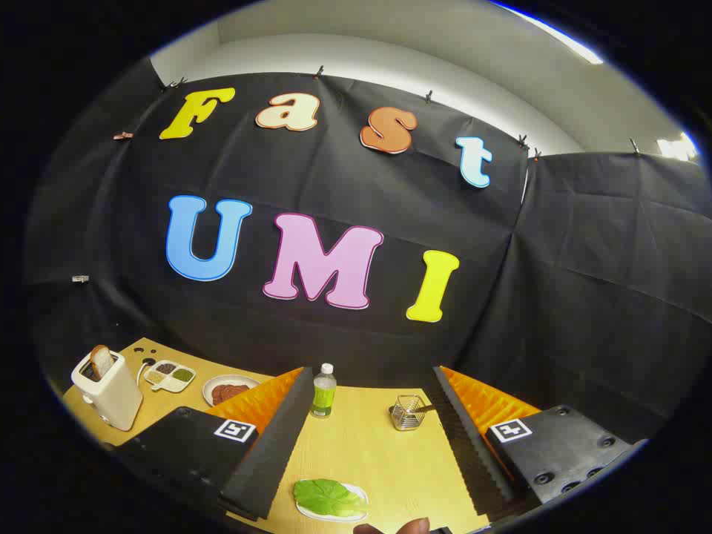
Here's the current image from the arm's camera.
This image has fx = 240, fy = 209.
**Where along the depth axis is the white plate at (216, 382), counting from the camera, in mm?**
599 millimeters.

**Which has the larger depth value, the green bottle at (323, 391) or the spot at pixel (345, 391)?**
The spot at pixel (345, 391).

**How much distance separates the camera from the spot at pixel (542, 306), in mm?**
716 millimeters.

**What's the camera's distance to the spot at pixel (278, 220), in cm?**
75.1 centimeters.

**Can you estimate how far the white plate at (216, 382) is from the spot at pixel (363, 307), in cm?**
58.9 centimeters.

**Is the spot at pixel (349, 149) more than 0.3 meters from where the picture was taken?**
Yes.

